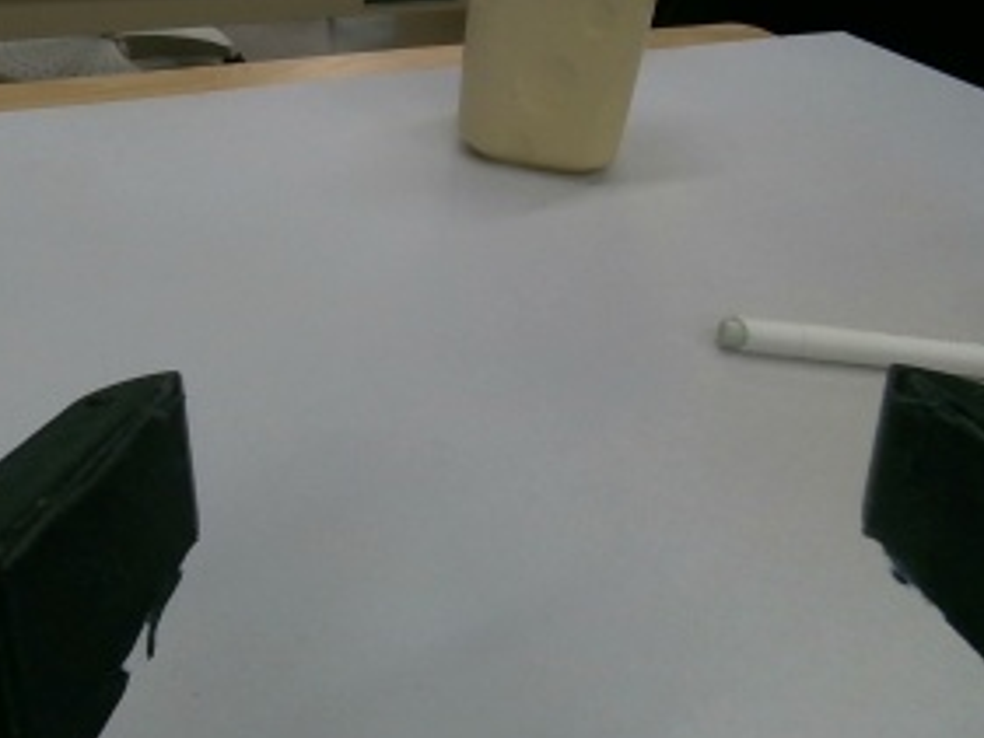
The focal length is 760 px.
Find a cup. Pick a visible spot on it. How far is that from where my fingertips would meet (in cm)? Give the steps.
Where the fingertips would meet: at (514, 407), depth ~ 11.4 cm
Cup: at (565, 43), depth ~ 33.6 cm
Forward = object depth - fingertip depth = 33.6 - 11.4 = 22.2 cm
Right of the fingertips ~ 4.2 cm
Down from the fingertips ~ -14.7 cm
Straight-line distance = sqrt(forward**2 + right**2 + down**2) = sqrt(22.2**2 + 4.2**2 + (-14.7)**2) = 27.0 cm
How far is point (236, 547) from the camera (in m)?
0.20
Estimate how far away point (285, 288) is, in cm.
29.1
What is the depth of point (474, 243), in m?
0.33
